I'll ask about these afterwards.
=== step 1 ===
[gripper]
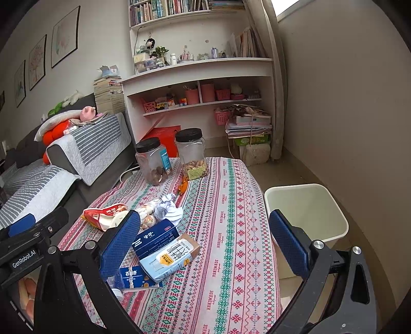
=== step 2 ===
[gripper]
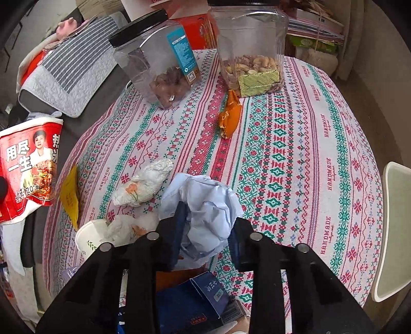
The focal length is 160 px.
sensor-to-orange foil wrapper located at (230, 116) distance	196 mm
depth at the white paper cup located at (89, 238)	126 mm
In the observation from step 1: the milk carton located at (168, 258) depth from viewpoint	262 mm
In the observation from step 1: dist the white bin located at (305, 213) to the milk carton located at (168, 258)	490 mm
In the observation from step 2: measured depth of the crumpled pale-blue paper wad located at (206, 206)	96 mm
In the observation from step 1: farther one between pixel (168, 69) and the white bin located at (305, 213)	pixel (168, 69)
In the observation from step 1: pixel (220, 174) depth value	576 mm
